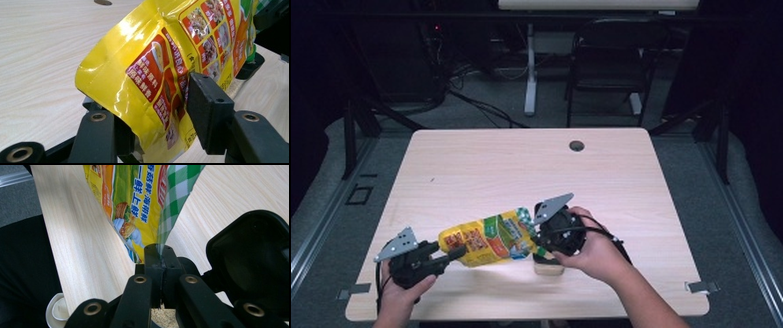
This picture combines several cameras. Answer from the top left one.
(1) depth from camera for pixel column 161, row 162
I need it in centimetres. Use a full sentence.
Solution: The picture puts pixel column 161, row 162 at a depth of 10.3cm.
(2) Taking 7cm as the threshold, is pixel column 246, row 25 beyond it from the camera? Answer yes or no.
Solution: Yes.
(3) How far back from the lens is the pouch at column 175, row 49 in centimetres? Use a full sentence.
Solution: Seen from the camera, the pouch at column 175, row 49 lies at a depth of 10.0cm.
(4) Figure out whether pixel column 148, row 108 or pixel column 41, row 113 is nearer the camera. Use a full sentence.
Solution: Between pixel column 41, row 113 and pixel column 148, row 108, the one more in the foreground is pixel column 148, row 108.
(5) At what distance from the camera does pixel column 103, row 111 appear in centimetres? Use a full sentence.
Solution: The z-distance from the camera to pixel column 103, row 111 is 7.8cm.
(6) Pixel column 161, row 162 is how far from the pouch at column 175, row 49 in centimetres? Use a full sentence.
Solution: The estimated distance from pixel column 161, row 162 to the pouch at column 175, row 49 is 6.2cm.
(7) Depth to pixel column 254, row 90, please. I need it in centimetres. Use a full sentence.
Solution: In camera coordinates, pixel column 254, row 90 has a depth of 34.3cm.
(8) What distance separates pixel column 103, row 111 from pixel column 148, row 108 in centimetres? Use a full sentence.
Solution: In the real scene, pixel column 103, row 111 and pixel column 148, row 108 are separated by 2.1cm, point to point.
